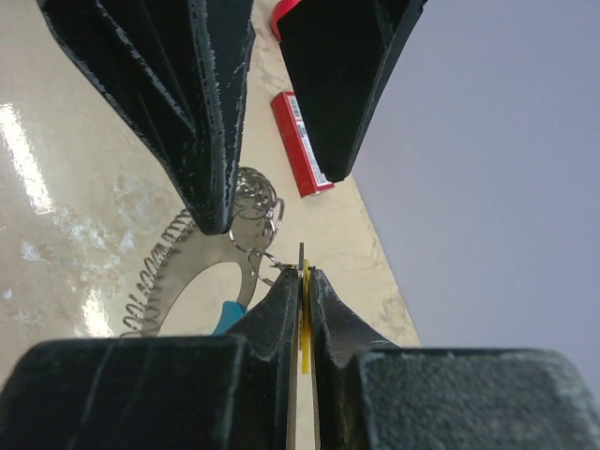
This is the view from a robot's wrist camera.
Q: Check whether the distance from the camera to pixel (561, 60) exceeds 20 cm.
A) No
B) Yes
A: B) Yes
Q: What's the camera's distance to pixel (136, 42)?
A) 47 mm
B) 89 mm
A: B) 89 mm
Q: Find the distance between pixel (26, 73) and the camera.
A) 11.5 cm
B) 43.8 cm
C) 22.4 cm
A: B) 43.8 cm
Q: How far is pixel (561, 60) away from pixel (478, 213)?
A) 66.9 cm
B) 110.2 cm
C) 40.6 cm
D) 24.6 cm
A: D) 24.6 cm
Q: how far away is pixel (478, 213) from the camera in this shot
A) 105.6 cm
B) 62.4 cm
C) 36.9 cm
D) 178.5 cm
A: B) 62.4 cm
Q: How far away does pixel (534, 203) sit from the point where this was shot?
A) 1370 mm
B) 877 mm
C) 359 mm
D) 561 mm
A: D) 561 mm
